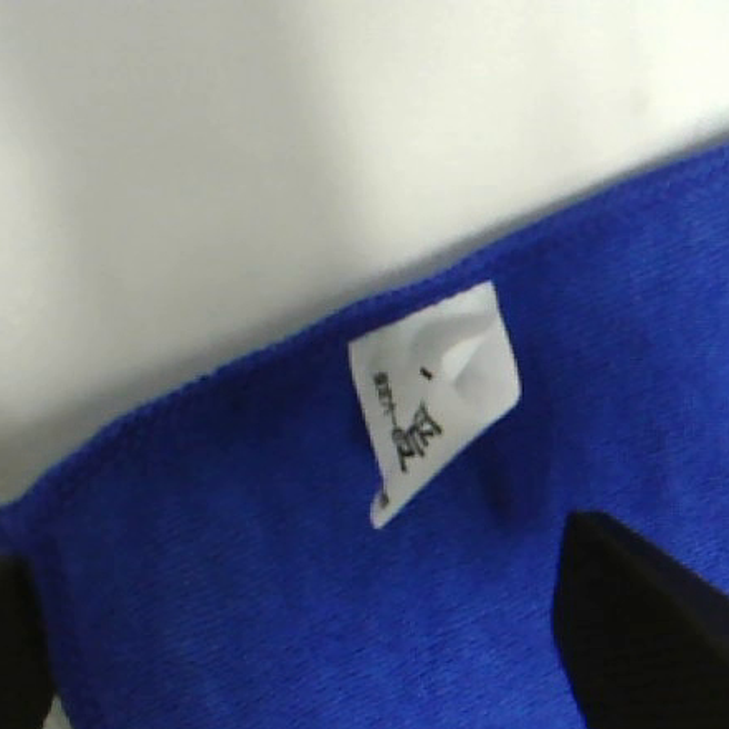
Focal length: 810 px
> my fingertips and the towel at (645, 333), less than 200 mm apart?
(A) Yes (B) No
(A)
